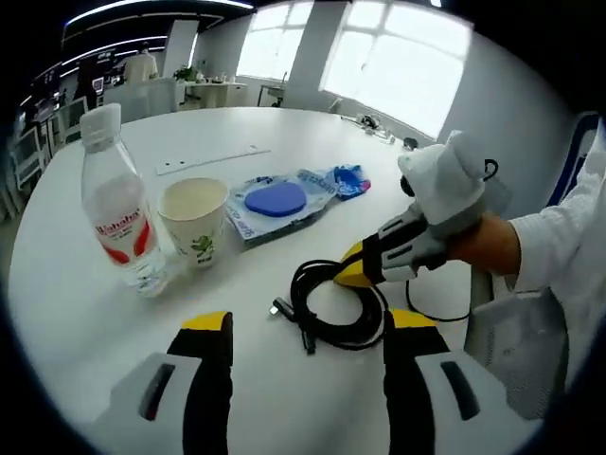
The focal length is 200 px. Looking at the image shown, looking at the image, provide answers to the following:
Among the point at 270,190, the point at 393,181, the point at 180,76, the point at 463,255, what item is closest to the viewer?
the point at 463,255

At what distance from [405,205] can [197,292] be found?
1.586ft

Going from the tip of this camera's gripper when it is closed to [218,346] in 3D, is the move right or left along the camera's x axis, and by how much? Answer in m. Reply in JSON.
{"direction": "left", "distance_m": 0.039}

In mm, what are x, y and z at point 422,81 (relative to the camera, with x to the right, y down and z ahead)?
(1307, -1640, 1555)

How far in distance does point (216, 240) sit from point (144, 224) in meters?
0.081

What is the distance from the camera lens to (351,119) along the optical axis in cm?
154.0

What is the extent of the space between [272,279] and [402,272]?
0.137 meters

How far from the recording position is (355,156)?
2.120 feet

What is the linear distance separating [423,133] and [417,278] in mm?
2239

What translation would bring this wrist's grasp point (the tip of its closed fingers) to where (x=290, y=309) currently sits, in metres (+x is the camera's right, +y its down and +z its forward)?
(-0.015, 0.032, 0.059)

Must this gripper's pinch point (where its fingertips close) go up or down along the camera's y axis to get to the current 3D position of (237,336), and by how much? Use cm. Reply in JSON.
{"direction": "down", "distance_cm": 5.1}

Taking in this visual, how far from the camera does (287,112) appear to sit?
1008mm

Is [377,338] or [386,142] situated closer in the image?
[377,338]

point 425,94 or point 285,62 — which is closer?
point 425,94

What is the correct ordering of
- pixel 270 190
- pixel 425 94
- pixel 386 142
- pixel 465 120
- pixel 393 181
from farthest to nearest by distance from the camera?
pixel 425 94 → pixel 465 120 → pixel 386 142 → pixel 393 181 → pixel 270 190

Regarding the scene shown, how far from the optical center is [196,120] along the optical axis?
0.580 m

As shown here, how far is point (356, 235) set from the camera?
1.036 ft

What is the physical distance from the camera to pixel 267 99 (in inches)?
108.92

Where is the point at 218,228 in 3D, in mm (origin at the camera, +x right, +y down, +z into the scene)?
(-87, 3, 179)

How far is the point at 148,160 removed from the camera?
1.055ft

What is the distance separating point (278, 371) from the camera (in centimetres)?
14.0

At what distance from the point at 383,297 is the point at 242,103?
363.4cm

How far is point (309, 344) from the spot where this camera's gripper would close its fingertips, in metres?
0.071

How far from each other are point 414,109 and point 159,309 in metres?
2.576

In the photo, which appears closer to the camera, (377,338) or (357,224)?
(377,338)

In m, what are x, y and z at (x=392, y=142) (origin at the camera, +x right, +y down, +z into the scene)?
(0.592, -0.584, 1.233)

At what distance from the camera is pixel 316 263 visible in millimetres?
238
